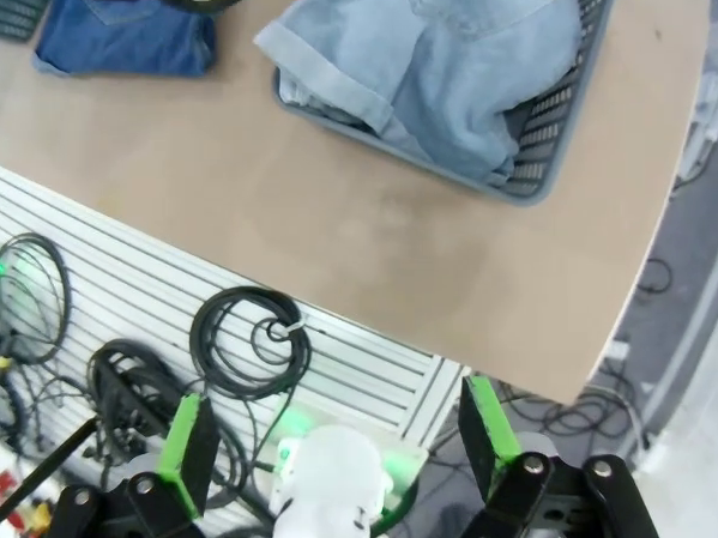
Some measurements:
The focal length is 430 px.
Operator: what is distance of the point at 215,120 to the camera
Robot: 43.3 centimeters.
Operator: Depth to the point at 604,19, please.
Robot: 27.1 centimeters.
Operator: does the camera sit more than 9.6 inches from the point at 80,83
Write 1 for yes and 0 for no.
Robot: 1
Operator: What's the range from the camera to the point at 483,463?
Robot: 10.6 centimeters.
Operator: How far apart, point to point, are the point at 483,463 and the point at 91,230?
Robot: 69.9 centimeters.
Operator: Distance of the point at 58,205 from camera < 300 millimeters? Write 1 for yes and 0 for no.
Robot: 0
